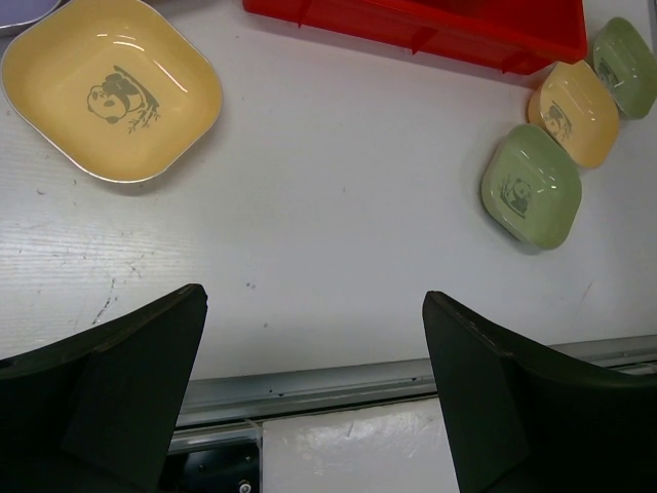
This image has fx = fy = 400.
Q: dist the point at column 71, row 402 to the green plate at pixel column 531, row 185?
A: 58.2 centimetres.
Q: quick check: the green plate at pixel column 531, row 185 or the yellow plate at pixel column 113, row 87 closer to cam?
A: The yellow plate.
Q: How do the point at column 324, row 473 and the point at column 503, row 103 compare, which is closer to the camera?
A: The point at column 324, row 473.
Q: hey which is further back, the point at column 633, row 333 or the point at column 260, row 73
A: The point at column 633, row 333.
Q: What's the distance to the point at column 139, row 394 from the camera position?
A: 10.0 centimetres.
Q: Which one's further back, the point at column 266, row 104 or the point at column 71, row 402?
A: The point at column 266, row 104.
